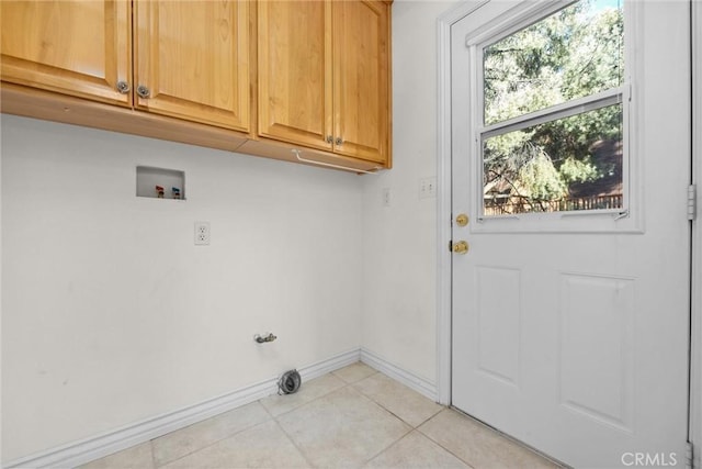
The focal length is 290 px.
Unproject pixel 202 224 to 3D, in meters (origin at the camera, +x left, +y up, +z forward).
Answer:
(0.79, 0.05, 1.52)

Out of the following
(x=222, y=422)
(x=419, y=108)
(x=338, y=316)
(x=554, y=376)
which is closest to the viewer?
(x=554, y=376)

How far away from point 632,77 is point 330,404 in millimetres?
2020

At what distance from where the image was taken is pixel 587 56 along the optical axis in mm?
1166

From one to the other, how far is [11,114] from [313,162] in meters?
1.28

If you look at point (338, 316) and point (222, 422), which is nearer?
point (222, 422)

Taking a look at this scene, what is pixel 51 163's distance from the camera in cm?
117

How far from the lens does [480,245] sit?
4.88ft

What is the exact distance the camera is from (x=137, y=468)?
1.20 m

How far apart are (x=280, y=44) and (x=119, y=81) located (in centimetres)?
74

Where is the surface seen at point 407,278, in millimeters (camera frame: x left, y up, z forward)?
(-371, -288, 1871)

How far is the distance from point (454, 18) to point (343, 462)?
90.0 inches

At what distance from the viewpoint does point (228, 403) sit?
5.25 feet

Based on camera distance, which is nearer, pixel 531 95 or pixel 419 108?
pixel 531 95

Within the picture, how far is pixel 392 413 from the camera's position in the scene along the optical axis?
157cm

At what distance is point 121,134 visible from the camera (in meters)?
1.30

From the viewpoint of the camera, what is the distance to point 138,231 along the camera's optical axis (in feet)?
4.43

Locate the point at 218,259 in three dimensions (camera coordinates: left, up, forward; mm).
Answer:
(731, -139, 1577)

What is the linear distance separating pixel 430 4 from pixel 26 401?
274 centimetres

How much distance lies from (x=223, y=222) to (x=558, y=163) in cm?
167

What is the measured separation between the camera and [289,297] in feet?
6.08

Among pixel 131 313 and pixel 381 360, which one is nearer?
pixel 131 313

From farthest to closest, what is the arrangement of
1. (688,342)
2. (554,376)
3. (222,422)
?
1. (222,422)
2. (554,376)
3. (688,342)
